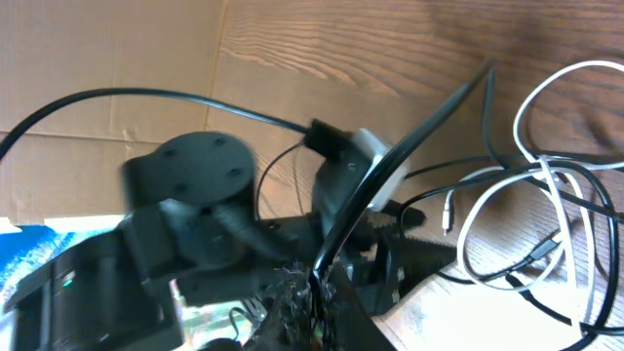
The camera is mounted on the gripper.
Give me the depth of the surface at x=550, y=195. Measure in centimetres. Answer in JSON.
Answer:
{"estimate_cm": 24.6}
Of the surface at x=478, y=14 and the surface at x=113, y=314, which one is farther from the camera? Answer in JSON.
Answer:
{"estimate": "surface at x=478, y=14"}
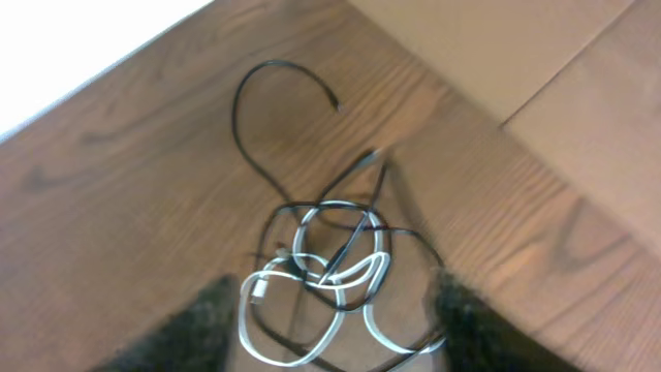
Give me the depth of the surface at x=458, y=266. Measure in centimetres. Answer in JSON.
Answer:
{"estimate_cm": 36.6}
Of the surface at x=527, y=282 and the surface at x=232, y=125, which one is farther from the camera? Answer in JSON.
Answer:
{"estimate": "surface at x=232, y=125"}
